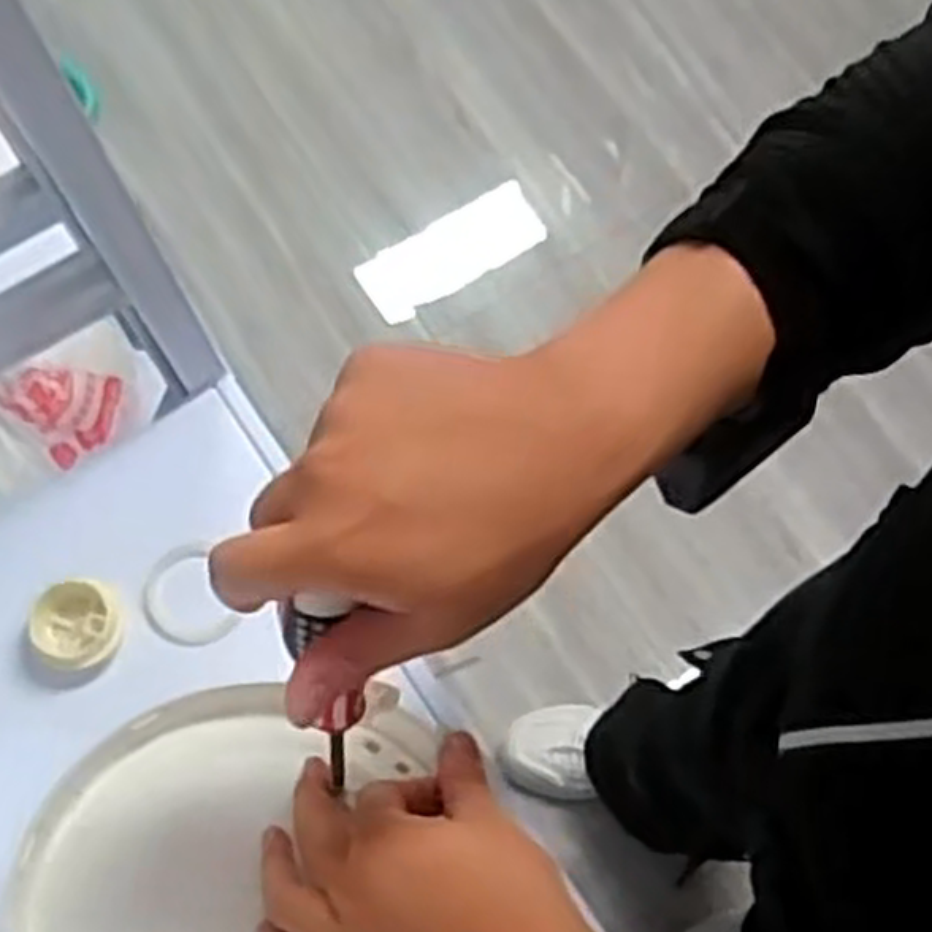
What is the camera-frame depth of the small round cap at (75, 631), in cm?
60.5
